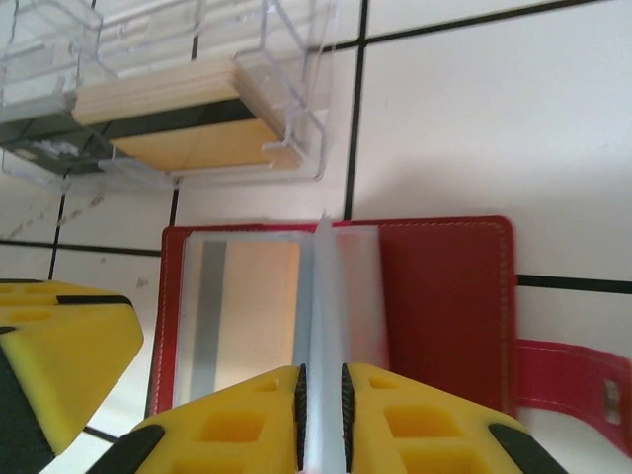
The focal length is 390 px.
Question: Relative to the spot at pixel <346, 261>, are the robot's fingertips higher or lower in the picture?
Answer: Lower.

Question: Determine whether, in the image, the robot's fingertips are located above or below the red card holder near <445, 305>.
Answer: Below.

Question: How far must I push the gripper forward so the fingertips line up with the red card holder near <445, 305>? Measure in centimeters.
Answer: 4.7 centimetres.

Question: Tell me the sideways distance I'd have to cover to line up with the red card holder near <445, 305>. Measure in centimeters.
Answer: 4.5 centimetres to the right.

